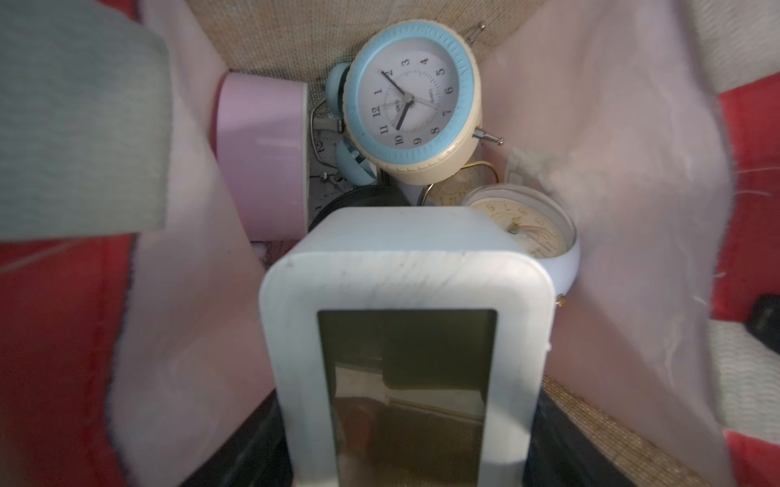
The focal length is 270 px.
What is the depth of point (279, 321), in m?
0.063
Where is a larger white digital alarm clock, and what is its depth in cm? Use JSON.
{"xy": [407, 303], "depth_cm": 6.3}
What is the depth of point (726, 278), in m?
0.124
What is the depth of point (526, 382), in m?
0.069
